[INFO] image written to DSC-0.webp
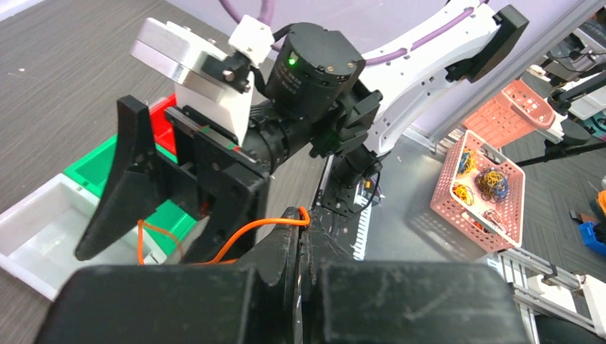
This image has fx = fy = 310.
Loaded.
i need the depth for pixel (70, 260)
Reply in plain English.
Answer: It's about 438 mm away.
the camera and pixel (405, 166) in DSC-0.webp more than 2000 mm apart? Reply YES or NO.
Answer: NO.
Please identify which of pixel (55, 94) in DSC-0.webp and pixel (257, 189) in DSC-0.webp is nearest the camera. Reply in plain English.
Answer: The closer one is pixel (257, 189) in DSC-0.webp.
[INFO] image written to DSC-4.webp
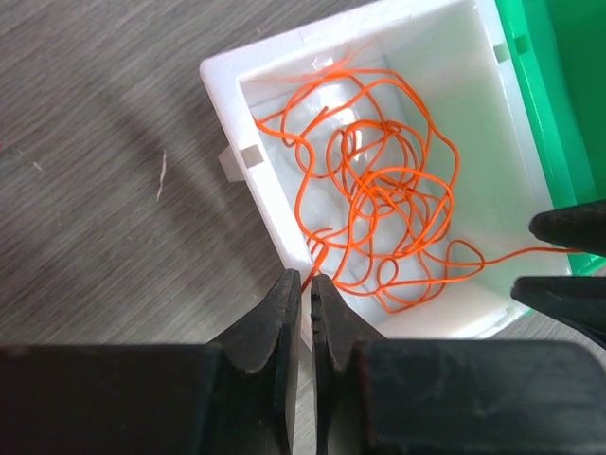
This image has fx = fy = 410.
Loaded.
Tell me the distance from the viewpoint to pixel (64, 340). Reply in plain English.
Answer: I'd say 204 mm.
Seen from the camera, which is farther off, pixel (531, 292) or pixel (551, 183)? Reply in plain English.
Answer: The farther one is pixel (551, 183).
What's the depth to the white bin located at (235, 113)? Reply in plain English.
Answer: The camera is 139 mm from the white bin located at (235, 113).
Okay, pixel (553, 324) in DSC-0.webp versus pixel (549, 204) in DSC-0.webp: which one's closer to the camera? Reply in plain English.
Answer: Pixel (553, 324) in DSC-0.webp is the nearer one.
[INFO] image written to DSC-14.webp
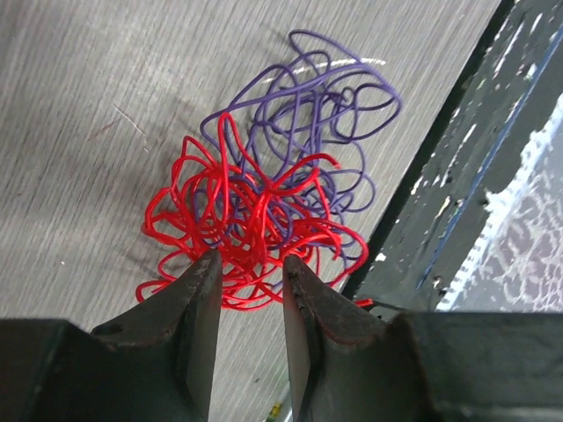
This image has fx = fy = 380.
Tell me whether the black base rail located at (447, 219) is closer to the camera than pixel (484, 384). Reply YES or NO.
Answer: NO.
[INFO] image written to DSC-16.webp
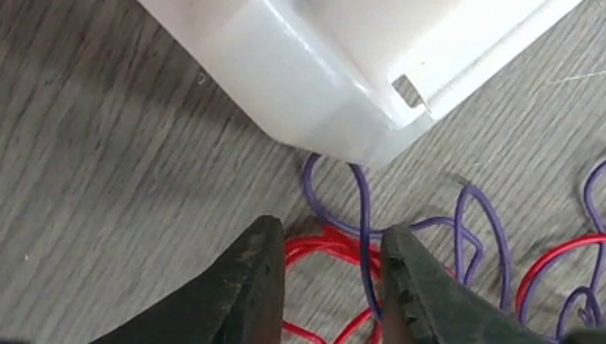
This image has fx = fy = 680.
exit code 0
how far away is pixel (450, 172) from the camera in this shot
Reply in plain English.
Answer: Roughly 171 mm from the viewpoint.
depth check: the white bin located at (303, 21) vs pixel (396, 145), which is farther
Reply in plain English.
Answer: pixel (396, 145)
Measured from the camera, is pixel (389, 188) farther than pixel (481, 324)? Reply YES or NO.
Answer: YES.
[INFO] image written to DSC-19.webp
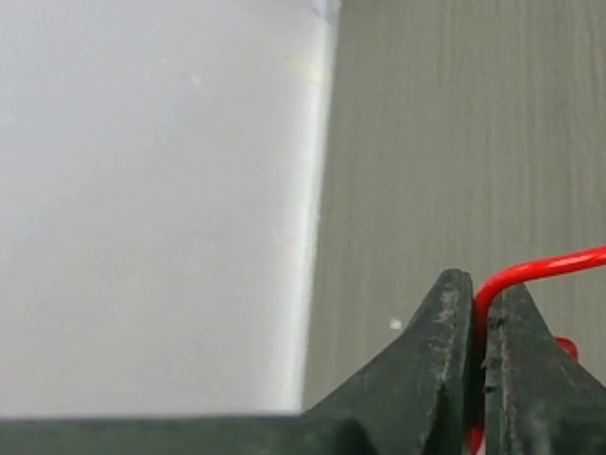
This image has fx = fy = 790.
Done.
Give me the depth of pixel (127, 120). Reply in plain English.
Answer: 662 mm from the camera.
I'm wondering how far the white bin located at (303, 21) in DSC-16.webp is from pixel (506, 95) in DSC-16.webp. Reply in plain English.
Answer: Roughly 108 mm.
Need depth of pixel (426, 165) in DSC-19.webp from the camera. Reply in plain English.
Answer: Close to 628 mm.
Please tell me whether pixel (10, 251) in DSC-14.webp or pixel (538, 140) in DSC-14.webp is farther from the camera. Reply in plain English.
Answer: The farther one is pixel (538, 140) in DSC-14.webp.
